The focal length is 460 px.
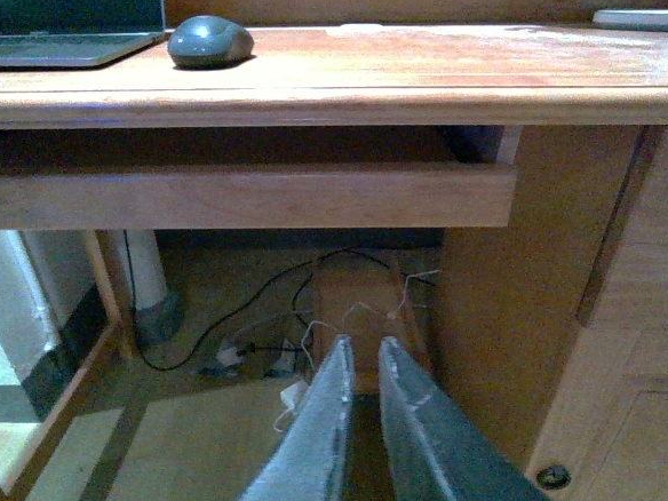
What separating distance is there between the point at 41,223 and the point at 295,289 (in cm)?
105.7

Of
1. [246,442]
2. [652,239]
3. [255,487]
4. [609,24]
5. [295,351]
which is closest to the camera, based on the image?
[255,487]

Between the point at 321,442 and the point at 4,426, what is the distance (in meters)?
1.149

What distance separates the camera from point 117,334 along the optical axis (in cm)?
111.5

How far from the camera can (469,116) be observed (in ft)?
1.078

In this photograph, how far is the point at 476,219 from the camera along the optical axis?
378 millimetres

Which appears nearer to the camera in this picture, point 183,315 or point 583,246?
point 583,246

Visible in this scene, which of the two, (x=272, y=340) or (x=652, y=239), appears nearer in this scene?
(x=652, y=239)

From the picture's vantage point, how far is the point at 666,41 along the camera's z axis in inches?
21.14

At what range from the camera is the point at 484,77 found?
1.182 ft

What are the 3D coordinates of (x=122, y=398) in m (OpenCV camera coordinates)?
(-0.493, 0.346, 1.046)

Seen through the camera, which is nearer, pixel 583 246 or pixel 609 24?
pixel 583 246

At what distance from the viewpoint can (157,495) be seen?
2.841 feet

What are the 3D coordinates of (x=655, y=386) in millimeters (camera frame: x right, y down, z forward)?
(355, 150, 505)

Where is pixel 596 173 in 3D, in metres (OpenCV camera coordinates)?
(0.242, -0.071, 0.422)

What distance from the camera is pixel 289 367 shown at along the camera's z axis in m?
1.139

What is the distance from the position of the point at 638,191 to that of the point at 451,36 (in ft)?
1.058

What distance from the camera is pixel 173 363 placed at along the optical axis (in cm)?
114.9

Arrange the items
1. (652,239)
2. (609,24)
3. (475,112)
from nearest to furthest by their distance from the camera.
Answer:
(475,112), (652,239), (609,24)

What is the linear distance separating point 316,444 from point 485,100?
1.017ft

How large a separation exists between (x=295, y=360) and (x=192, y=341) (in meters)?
0.290

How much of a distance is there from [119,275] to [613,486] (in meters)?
1.032

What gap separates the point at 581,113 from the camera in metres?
0.332
